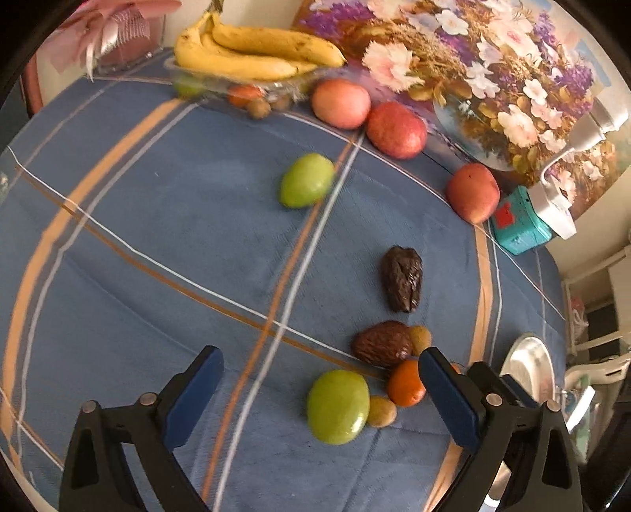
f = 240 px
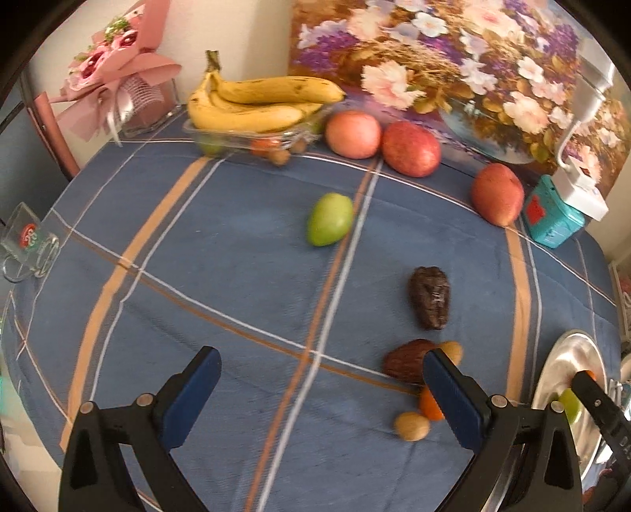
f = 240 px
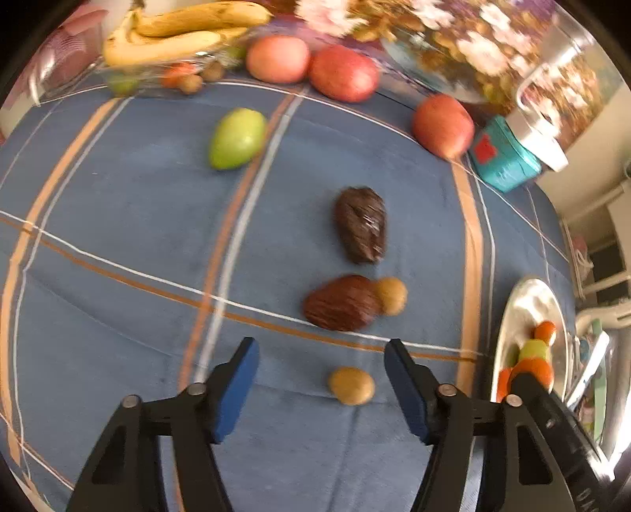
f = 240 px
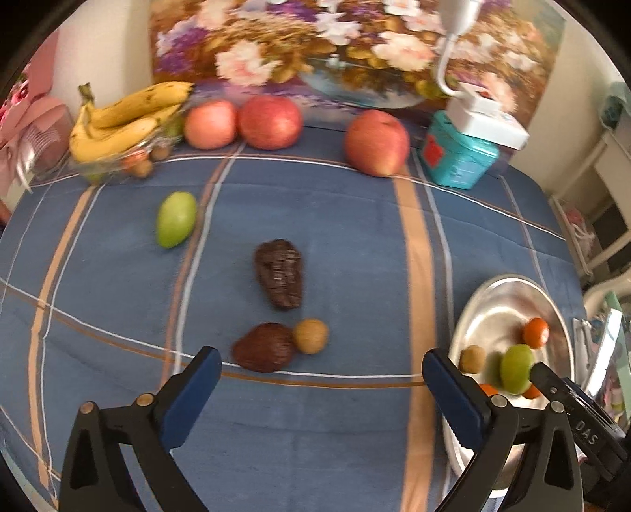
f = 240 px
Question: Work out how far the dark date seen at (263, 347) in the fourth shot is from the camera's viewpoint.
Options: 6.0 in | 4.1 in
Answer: 6.0 in

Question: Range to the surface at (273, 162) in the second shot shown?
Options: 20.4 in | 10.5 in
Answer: 10.5 in

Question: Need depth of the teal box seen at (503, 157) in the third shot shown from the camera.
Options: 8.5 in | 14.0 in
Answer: 8.5 in

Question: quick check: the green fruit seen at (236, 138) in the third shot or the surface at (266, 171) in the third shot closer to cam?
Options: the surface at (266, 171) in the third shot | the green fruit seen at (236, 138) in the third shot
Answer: the green fruit seen at (236, 138) in the third shot

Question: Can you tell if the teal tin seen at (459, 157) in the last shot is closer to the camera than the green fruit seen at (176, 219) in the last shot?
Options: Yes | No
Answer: No

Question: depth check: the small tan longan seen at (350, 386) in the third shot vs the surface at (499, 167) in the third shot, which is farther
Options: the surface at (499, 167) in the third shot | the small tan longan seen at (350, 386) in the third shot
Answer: the surface at (499, 167) in the third shot

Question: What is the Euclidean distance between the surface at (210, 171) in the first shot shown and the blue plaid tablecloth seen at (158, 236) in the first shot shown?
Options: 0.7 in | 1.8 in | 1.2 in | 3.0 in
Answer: 3.0 in

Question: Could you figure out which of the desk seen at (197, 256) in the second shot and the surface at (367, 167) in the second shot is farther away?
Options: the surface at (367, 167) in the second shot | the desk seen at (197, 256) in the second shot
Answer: the surface at (367, 167) in the second shot

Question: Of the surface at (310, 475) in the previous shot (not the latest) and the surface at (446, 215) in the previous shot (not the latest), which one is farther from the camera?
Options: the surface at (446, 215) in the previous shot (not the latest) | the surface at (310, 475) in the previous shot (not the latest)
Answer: the surface at (446, 215) in the previous shot (not the latest)

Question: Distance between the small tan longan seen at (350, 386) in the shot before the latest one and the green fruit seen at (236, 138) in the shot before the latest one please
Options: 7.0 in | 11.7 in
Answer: 7.0 in

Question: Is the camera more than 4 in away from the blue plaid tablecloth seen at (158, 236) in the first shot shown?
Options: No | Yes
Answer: Yes

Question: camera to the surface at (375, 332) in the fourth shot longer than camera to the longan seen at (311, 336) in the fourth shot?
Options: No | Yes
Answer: Yes

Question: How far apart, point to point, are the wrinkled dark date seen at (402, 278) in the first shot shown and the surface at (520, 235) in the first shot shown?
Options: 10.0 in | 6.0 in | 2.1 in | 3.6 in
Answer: 10.0 in

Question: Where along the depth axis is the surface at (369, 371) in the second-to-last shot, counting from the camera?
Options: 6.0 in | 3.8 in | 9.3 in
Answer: 6.0 in

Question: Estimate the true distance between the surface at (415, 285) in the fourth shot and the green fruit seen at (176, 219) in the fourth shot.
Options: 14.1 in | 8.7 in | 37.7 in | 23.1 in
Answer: 8.7 in

